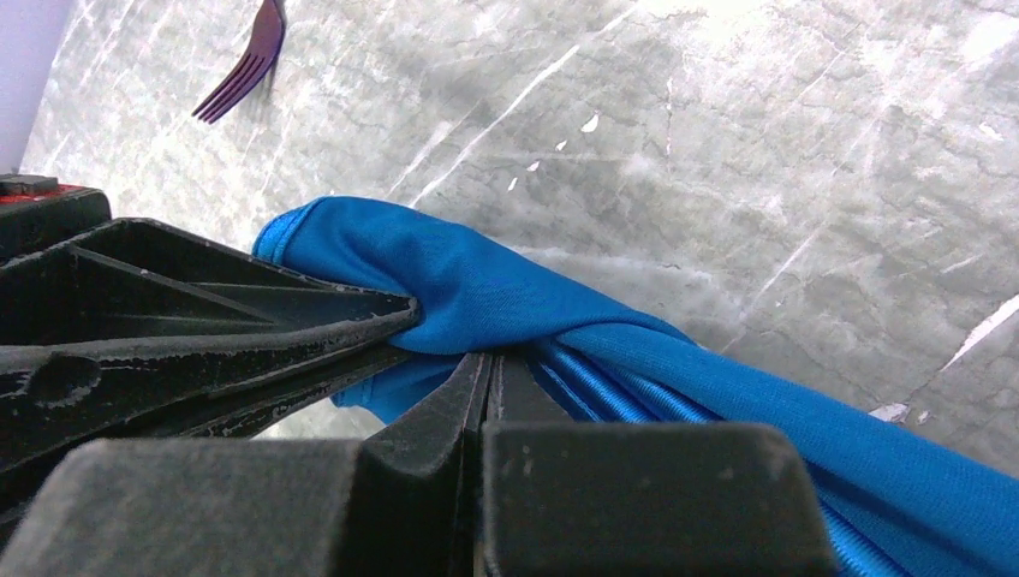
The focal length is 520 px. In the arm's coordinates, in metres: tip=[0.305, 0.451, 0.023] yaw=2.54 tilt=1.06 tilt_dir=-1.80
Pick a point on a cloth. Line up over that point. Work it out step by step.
Cloth: pixel (918, 505)
Where the gripper would land: (521, 350)
Offset right in the image ≈ 0.096 m
Offset up in the image ≈ -0.028 m
Image right, in the arm's axes = (cos(yaw), sin(yaw)) = (cos(2.54), sin(2.54)) = (-0.824, 0.566)
Image up, in the arm's axes = (-sin(yaw), cos(yaw)) = (-0.566, -0.824)
Move = offset right * image right + offset up * image up = 0.096 * (-0.824, 0.566) + (-0.028) * (-0.566, -0.824) = (-0.063, 0.077) m
New position = tip + move = (0.305, 0.451) + (-0.063, 0.077) = (0.242, 0.528) m
Length of the move = sqrt((-0.063)^2 + 0.077^2) = 0.099 m
Lined up to begin with (within 0.02 m)? 0.099 >= 0.02, so no
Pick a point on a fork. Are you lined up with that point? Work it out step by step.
Fork: pixel (256, 63)
Where the gripper would land: (521, 350)
Offset right in the image ≈ -0.135 m
Offset up in the image ≈ 0.127 m
Image right, in the arm's axes = (cos(yaw), sin(yaw)) = (cos(2.54), sin(2.54)) = (-0.824, 0.566)
Image up, in the arm's axes = (-sin(yaw), cos(yaw)) = (-0.566, -0.824)
Move = offset right * image right + offset up * image up = -0.135 * (-0.824, 0.566) + 0.127 * (-0.566, -0.824) = (0.039, -0.181) m
New position = tip + move = (0.305, 0.451) + (0.039, -0.181) = (0.344, 0.270) m
Length of the move = sqrt(0.039^2 + (-0.181)^2) = 0.185 m
Lined up (within 0.02 m)? 0.185 >= 0.02, so no
